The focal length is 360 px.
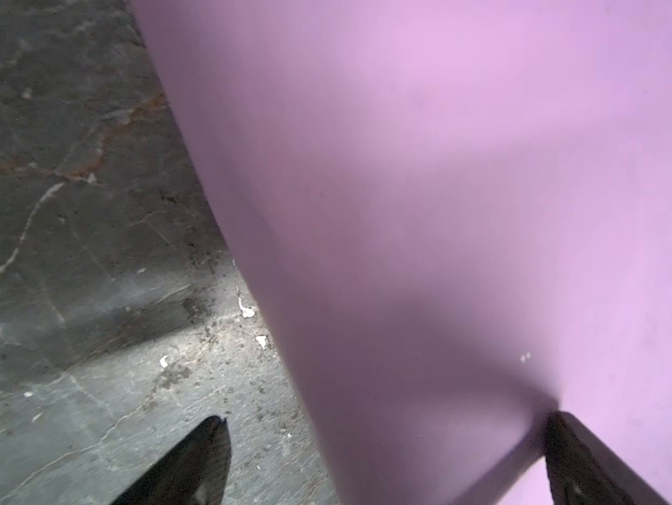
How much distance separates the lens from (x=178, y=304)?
12.4cm

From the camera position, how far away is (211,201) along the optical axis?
11.8 cm

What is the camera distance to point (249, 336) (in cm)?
13.5

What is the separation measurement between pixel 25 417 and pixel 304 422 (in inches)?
3.42

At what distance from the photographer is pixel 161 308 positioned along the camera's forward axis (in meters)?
0.122

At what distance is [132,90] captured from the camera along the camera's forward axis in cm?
10.3

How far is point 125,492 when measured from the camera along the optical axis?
0.249ft

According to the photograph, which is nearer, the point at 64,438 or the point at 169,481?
the point at 169,481

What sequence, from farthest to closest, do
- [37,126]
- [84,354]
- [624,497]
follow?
[84,354], [37,126], [624,497]

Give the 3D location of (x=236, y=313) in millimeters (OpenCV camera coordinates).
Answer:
(-33, 19, 131)

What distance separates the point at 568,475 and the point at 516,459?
0.65 inches

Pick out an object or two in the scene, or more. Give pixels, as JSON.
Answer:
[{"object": "paper", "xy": [457, 152]}]

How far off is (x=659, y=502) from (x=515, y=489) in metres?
0.044

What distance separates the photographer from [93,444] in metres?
0.129

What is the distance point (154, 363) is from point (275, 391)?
4.3 cm

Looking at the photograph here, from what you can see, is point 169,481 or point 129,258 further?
point 129,258

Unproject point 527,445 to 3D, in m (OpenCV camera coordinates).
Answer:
(0.053, 0.049, 0.094)

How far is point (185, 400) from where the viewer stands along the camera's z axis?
13.5cm
